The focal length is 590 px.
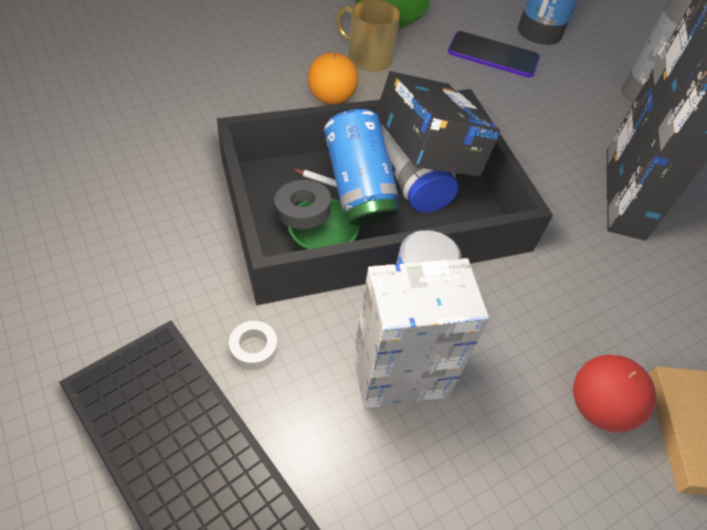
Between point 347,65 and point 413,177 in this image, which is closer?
point 413,177

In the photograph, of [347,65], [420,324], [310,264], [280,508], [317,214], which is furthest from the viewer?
[347,65]

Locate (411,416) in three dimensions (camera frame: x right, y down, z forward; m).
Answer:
(0.063, 0.166, 0.639)

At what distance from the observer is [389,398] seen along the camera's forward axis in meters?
0.63

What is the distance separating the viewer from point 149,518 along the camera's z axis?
0.54 m

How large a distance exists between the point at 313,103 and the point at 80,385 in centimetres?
55.9

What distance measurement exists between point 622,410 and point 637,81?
25.52 inches

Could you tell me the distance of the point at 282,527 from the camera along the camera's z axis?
1.795 feet

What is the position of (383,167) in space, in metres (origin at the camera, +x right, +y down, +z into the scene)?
(0.037, -0.118, 0.707)

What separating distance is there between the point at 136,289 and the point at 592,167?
69.2 centimetres

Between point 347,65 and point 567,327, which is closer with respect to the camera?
point 567,327

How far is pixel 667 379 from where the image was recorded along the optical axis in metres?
0.67

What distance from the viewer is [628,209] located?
79.4 centimetres

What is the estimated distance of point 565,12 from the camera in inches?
41.98

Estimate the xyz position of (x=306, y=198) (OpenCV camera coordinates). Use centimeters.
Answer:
(-6.1, -8.7, 76.3)

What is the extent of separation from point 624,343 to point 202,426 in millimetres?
507

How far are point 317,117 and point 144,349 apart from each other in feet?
1.29

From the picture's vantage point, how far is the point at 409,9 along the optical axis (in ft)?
3.71

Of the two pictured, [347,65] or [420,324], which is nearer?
[420,324]

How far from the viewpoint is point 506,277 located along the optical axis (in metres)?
0.77

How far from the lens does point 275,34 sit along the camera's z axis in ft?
3.46

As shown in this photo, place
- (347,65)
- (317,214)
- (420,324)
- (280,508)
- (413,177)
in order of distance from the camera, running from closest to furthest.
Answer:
(420,324)
(280,508)
(317,214)
(413,177)
(347,65)

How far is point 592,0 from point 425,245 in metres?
0.92
